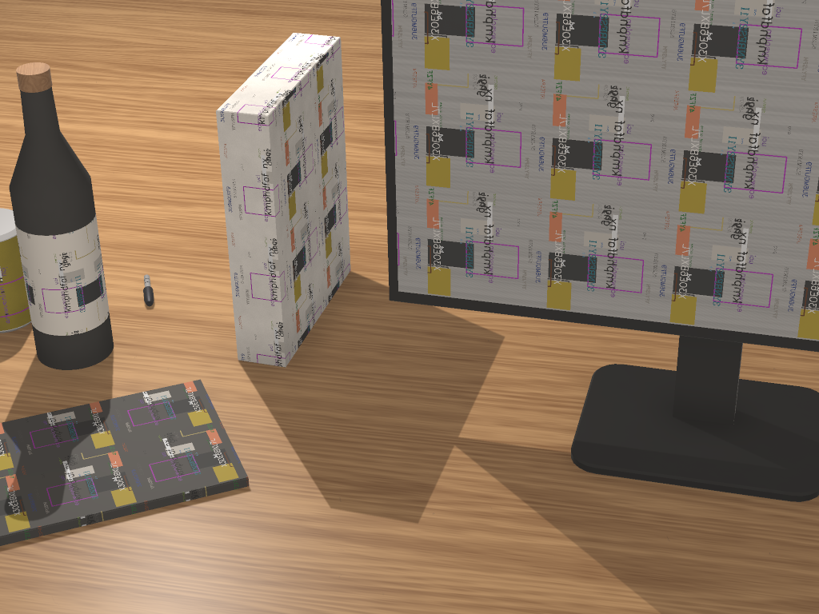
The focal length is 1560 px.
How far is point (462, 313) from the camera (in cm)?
161.1
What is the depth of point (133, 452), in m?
1.397
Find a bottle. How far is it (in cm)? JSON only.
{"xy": [57, 236], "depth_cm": 145.7}
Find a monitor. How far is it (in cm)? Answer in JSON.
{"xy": [624, 208], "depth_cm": 132.3}
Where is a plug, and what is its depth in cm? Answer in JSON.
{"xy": [148, 291], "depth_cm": 164.1}
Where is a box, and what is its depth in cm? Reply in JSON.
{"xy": [285, 196], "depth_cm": 146.3}
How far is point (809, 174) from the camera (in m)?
1.265
